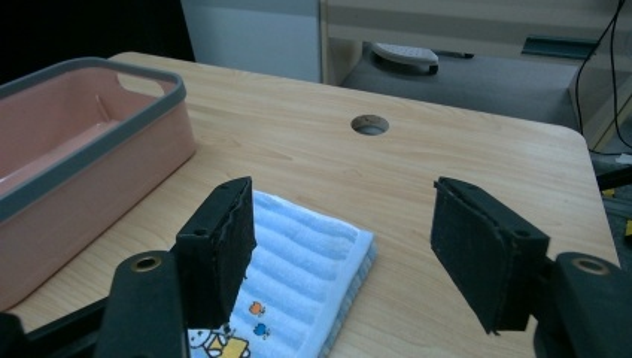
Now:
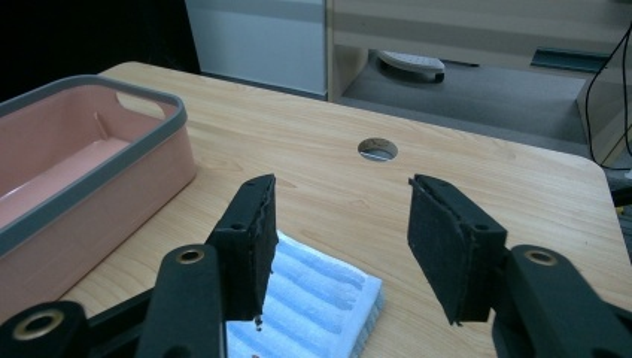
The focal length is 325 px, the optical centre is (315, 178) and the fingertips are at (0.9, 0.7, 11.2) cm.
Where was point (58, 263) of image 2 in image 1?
[69, 225]
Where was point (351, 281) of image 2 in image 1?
[344, 234]
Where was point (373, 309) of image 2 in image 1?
[365, 259]
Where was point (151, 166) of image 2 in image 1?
[153, 138]
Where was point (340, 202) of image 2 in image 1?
[334, 171]
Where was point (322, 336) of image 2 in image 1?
[318, 284]
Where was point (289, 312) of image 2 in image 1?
[287, 264]
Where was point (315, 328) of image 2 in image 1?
[311, 277]
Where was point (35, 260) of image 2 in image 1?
[48, 219]
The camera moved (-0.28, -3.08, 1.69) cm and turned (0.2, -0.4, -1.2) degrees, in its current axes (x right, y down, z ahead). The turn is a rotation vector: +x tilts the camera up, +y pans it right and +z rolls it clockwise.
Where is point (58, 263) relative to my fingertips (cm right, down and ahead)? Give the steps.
Match in image 1: (69, 225)
Lens distortion: small
With the camera's turn undone = (69, 225) rotated by (-0.2, 0.4, 1.2) degrees = (71, 221)
Shift in y = 221 − 263 = -42 px
Pixels from centre = 221 − 178 = 43 px
Depth = (focal length × move down − pixels from centre × move ahead) ÷ shift = (325 × (-3.08) − 43 × 1.69) ÷ (-42) = (-1001 − 72.67) ÷ (-42) = -1073.67 ÷ (-42) = 25.6 cm
Right of the camera ≈ -20.5 cm
Down from the camera ≈ 6.7 cm
From the fingertips = (right, down, depth) − fingertips = (-20.5, 6.7, 25.6) − (0.9, 0.7, 11.2) = (-21.4, 6.0, 14.4) cm
Would closing now pinch that exact spot? no
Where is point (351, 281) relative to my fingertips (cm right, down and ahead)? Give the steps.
Match in image 1: (344, 234)
Lens distortion: small
With the camera's turn undone = (344, 234) rotated by (-0.2, 0.4, 1.2) degrees = (345, 236)
Shift in y = 236 − 281 = -45 px
Pixels from centre = 236 − 178 = 58 px
Depth = (focal length × move down − pixels from centre × move ahead) ÷ shift = (325 × (-3.08) − 58 × 1.69) ÷ (-45) = (-1001 − 98.02) ÷ (-45) = -1099.02 ÷ (-45) = 24.4 cm
Right of the camera = (x − centre x) × depth ÷ focal length = (351 − 315) × 24.4 ÷ 325 = 2.7 cm
Down from the camera = (y − centre y) × depth ÷ focal length = (281 − 178) × 24.4 ÷ 325 = 7.7 cm
From the fingertips = (right, down, depth) − fingertips = (2.7, 7.7, 24.4) − (0.9, 0.7, 11.2) = (1.8, 7.0, 13.2) cm
Would closing now pinch that exact spot? no
